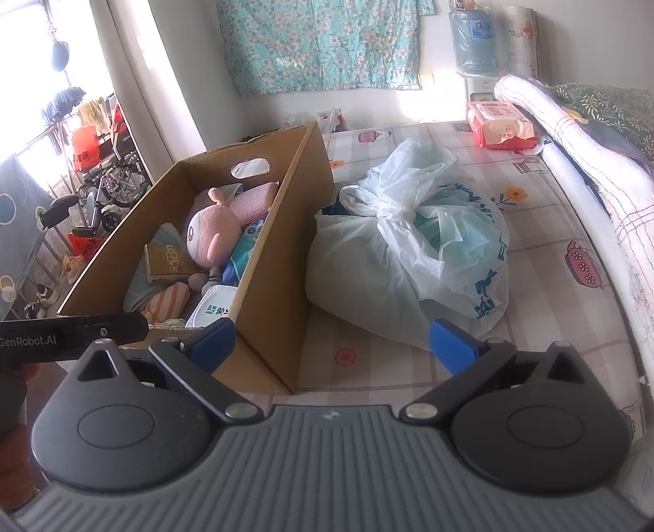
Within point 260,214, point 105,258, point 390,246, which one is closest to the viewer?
point 390,246

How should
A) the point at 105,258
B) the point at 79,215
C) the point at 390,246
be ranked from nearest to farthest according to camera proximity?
the point at 390,246 < the point at 105,258 < the point at 79,215

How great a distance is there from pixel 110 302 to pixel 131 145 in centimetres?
185.1

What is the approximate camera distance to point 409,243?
25.3 cm

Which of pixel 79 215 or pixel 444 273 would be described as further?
pixel 79 215

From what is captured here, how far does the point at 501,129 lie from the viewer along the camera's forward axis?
0.47 meters

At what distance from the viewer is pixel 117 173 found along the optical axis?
167.4 cm

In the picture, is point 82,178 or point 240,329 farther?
point 82,178

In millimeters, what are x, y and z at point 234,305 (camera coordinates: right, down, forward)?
(-67, 38, 201)

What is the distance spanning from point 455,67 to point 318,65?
2.913 ft

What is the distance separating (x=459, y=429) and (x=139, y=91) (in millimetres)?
2069

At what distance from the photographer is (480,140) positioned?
0.50m

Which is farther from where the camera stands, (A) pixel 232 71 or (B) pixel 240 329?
(A) pixel 232 71

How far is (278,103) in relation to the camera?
1993 mm

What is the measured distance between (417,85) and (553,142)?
158.5 centimetres

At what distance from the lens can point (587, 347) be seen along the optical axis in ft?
0.67

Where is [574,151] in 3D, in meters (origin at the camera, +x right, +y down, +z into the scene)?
(0.383, -0.155, 0.352)

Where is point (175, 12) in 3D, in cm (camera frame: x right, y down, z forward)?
(-94.5, -143.3, 125.0)

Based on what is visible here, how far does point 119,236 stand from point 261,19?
192.2 centimetres

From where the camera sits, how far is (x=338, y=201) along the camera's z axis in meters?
0.35

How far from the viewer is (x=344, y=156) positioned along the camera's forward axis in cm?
61.5

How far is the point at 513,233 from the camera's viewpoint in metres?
0.34

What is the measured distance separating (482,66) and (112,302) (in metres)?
1.91
